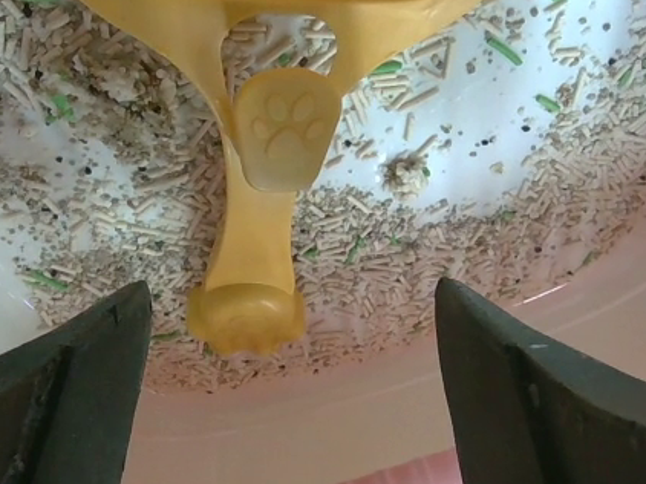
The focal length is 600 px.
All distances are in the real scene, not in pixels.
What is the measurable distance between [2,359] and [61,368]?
0.01m

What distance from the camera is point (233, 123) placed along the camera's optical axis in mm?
114

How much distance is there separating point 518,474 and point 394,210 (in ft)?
0.39

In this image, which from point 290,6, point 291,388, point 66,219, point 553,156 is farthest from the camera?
point 291,388

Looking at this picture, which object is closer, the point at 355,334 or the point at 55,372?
the point at 55,372

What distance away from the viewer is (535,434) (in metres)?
0.09

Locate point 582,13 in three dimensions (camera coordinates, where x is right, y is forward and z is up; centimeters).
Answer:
(7.2, 16.5, 6.3)

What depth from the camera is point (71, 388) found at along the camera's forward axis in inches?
3.72

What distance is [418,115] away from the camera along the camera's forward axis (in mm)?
177

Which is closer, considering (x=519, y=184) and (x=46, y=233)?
(x=46, y=233)

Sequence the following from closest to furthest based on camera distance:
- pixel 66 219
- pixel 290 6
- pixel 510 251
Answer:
pixel 290 6
pixel 66 219
pixel 510 251

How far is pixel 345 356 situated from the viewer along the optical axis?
0.26m

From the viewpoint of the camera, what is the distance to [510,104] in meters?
0.18

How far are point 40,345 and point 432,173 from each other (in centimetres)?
13.3

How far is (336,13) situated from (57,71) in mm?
68

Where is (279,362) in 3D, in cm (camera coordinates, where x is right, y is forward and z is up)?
(-1.9, 25.4, -5.0)

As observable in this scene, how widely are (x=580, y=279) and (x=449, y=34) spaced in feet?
0.48

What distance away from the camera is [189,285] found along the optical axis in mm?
205

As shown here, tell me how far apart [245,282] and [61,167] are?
0.205 feet

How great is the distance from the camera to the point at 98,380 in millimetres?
109

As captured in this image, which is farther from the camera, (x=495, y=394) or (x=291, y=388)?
(x=291, y=388)

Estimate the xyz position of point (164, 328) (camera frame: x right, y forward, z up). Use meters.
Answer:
(-0.058, 0.217, -0.031)

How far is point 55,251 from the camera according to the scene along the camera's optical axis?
0.18 metres
